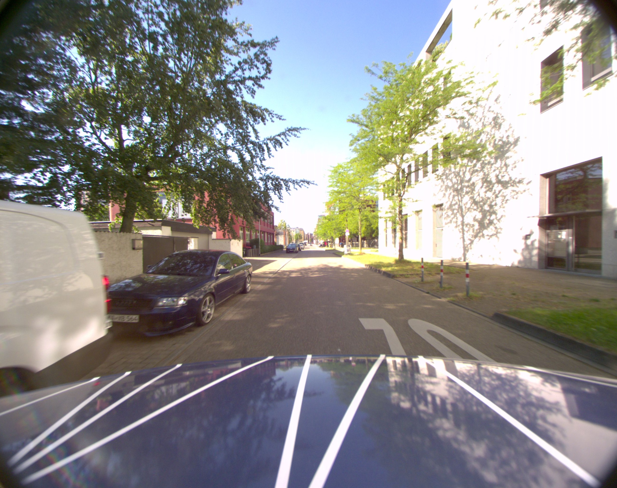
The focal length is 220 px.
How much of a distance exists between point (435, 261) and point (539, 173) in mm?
8571

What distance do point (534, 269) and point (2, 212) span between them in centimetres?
2023

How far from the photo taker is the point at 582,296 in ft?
20.2

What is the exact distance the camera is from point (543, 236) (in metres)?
9.70

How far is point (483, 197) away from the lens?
1277cm

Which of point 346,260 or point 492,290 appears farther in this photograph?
point 346,260

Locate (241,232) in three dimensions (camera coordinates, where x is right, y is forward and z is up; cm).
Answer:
(-818, 2586, 166)

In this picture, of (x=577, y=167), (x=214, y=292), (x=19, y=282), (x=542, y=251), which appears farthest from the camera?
(x=542, y=251)

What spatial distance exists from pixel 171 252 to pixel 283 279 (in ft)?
17.7

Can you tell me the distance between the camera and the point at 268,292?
25.4ft

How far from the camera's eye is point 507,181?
36.6 feet

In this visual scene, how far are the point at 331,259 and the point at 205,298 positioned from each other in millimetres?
19721

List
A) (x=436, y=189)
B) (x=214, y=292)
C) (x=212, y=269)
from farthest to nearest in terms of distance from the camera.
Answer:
(x=436, y=189)
(x=212, y=269)
(x=214, y=292)

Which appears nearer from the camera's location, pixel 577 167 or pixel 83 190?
pixel 83 190

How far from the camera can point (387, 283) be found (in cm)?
979

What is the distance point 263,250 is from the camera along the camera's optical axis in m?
29.1

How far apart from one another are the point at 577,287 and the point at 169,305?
38.7ft

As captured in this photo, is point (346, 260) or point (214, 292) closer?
point (214, 292)

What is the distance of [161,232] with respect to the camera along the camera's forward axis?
11.5 metres

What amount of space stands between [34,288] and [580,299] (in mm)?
10440

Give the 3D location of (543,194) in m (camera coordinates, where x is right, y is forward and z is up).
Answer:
(10.38, 9.64, 2.32)

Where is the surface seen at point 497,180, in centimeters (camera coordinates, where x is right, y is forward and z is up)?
(1024, 1181, 357)

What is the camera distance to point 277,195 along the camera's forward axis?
9.16 meters
